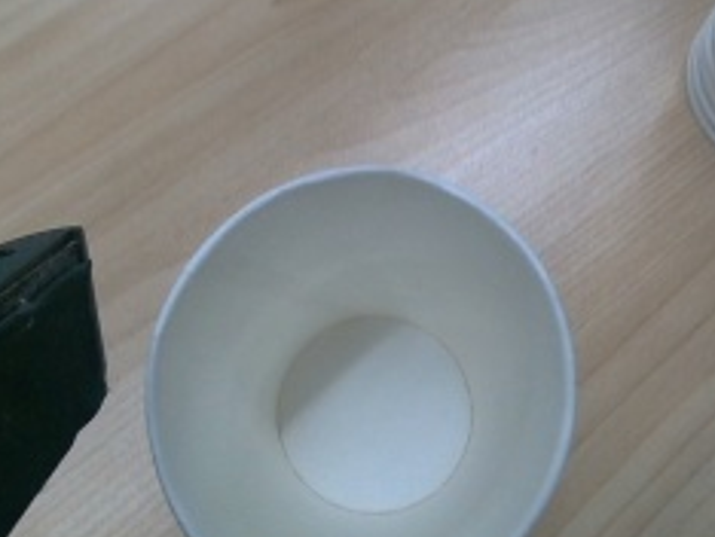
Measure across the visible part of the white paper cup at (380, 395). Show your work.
Actual span ≈ 7.0 cm
Opposite edges: (148, 395), (572, 395)
Span in the image = 572 - 148 = 424 px
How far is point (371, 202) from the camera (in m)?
0.129
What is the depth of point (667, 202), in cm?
20.2
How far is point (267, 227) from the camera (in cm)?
12.4
